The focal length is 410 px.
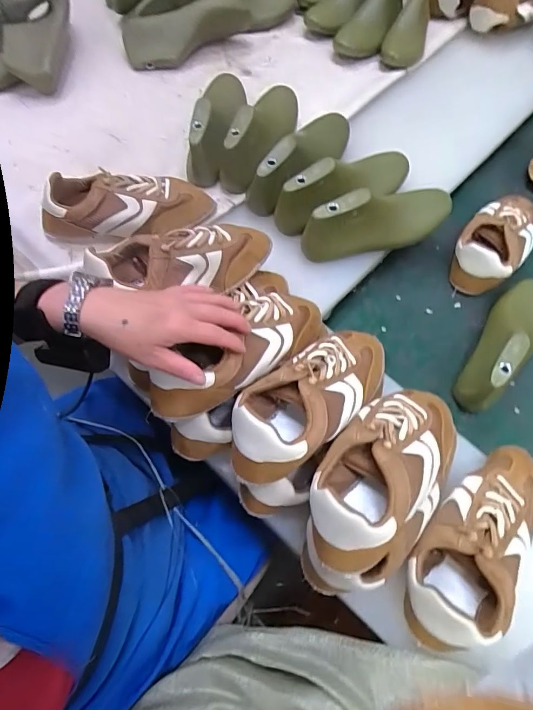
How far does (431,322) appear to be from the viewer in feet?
2.129

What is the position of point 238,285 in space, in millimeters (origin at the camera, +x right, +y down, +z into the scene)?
(-36, -89, 525)

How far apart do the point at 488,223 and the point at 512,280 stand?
101mm

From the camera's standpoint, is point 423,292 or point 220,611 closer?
point 220,611

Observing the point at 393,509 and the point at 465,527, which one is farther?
the point at 465,527

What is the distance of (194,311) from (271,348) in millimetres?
103

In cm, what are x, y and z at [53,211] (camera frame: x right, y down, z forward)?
(-28.5, -19.2, 55.0)

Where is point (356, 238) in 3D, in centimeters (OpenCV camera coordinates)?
(12.9, -16.8, 59.0)

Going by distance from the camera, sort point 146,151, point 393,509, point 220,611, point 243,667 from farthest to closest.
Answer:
1. point 146,151
2. point 220,611
3. point 243,667
4. point 393,509

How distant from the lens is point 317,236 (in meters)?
0.585

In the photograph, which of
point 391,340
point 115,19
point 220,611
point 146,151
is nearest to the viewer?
point 220,611

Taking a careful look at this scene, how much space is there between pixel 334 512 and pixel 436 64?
89.4 cm

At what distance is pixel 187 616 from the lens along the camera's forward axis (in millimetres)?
447

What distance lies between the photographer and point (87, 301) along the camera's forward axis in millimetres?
346

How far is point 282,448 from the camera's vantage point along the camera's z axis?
372mm

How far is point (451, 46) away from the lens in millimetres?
851

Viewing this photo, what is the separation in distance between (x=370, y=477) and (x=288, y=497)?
0.086 metres

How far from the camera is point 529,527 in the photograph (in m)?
0.448

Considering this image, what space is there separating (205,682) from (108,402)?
356 millimetres

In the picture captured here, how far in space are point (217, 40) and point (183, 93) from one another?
5.88 inches

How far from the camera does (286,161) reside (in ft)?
1.942

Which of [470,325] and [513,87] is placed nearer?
[470,325]

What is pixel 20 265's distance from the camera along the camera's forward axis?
2.066 feet
